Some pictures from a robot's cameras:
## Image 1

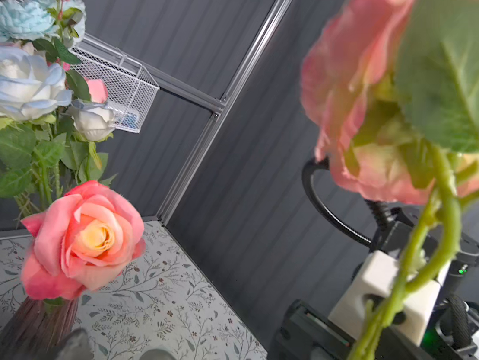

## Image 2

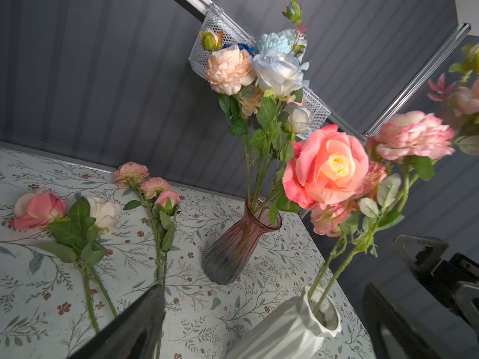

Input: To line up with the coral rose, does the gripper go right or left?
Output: Right.
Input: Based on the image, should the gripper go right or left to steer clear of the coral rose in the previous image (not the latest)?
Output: Right.
